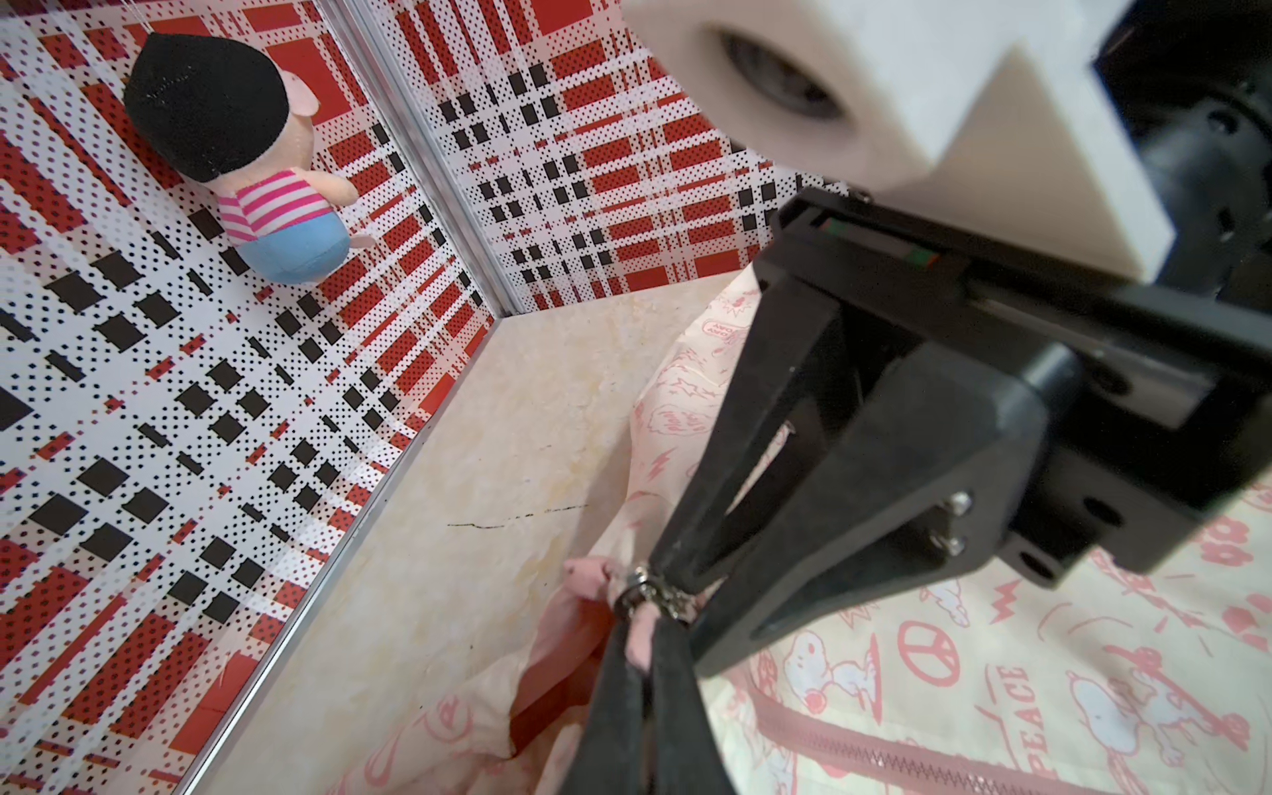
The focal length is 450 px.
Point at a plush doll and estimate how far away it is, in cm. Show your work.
Position in the image: (218, 108)
Opposite edges: (203, 183), (314, 94)
Apparent span = √((314 − 203)² + (183 − 94)²) = 142 px
Physical span ≈ 11.0 cm
Distance = focal length × physical span ÷ apparent span = 450 × 11.0 ÷ 142 = 34.9 cm
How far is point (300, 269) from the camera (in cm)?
39.3
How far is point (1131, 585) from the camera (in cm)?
23.8
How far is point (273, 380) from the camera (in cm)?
45.0
